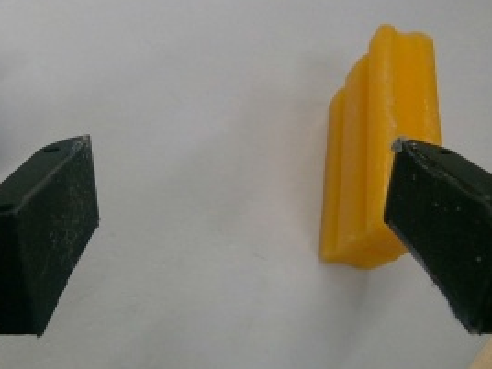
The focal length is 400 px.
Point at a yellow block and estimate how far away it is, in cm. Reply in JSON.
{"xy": [386, 101], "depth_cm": 18.0}
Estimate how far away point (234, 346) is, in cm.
18.8
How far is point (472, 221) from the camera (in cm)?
7.7
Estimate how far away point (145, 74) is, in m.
0.254
